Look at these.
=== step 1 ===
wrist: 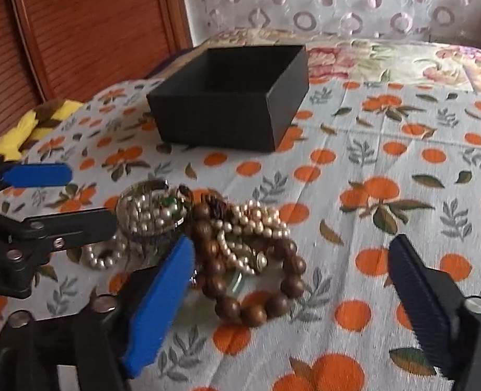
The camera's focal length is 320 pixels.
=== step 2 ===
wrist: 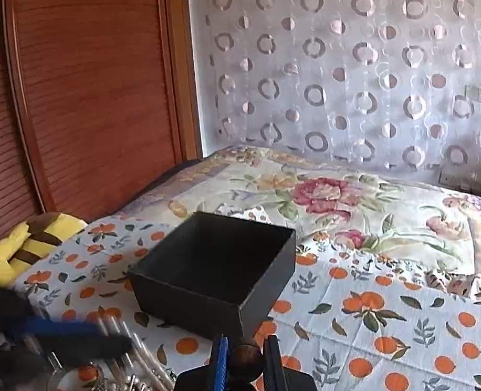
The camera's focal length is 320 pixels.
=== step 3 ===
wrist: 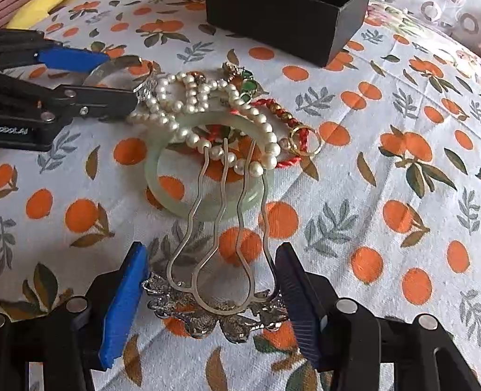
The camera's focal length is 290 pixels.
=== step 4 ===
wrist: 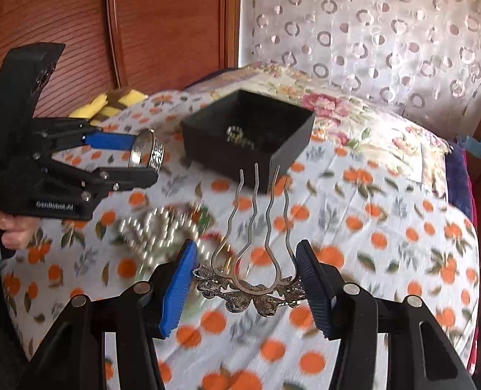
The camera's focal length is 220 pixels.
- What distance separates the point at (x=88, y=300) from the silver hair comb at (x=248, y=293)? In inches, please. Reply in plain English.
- It's about 3.0 inches.
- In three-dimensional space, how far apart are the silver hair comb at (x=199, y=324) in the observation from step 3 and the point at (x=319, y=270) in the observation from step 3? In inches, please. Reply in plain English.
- Roughly 2.5 inches.
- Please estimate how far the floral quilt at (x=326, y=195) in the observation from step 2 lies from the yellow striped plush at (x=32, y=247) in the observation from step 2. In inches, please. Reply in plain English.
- It comes to 37.8 inches.
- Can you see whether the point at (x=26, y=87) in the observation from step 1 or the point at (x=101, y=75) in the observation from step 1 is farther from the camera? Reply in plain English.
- The point at (x=101, y=75) in the observation from step 1.
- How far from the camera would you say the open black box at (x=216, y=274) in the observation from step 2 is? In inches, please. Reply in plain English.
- The open black box at (x=216, y=274) in the observation from step 2 sits about 14.0 inches away.
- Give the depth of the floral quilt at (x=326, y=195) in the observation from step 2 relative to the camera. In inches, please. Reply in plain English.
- 45.8 inches.
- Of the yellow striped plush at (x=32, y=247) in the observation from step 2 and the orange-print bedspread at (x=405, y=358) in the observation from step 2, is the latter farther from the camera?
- nope
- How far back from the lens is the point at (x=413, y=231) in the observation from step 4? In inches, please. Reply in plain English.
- Around 8.2 inches.
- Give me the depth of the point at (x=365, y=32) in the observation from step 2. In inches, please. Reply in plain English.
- Estimated at 67.3 inches.
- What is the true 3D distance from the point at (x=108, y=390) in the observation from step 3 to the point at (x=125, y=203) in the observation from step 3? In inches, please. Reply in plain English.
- About 3.9 inches, straight-line.
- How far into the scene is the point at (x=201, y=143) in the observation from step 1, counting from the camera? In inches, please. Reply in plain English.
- 11.9 inches from the camera.
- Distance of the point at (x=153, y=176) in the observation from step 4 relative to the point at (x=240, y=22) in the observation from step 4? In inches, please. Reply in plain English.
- Close to 94.6 inches.
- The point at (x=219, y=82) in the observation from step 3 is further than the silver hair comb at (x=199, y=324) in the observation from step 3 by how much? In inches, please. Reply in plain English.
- Approximately 3.0 inches.
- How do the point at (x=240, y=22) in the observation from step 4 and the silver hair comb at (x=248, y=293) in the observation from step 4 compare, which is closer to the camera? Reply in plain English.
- The silver hair comb at (x=248, y=293) in the observation from step 4 is closer to the camera.
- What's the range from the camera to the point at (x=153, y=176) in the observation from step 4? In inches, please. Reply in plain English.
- Looks like 6.8 inches.
